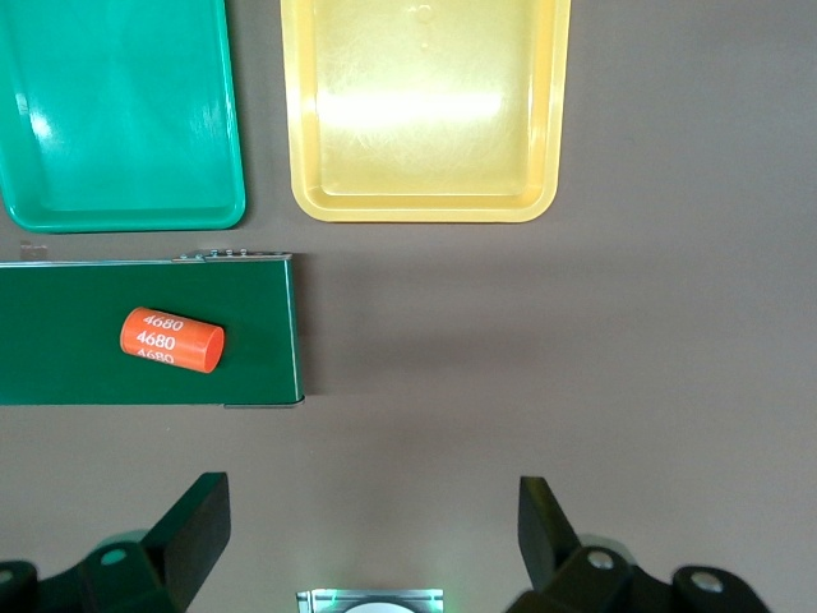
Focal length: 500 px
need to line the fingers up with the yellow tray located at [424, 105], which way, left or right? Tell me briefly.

The answer is right.

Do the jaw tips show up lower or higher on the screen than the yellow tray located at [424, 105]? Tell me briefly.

The jaw tips are lower in the frame.

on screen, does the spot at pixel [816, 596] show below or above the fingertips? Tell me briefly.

In the camera image, the spot at pixel [816, 596] is below the fingertips.

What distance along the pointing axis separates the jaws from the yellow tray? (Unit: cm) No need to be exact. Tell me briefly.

36 cm in the pointing direction.

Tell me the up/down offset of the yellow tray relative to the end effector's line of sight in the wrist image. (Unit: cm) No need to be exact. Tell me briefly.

Shift 22 cm up to line up.

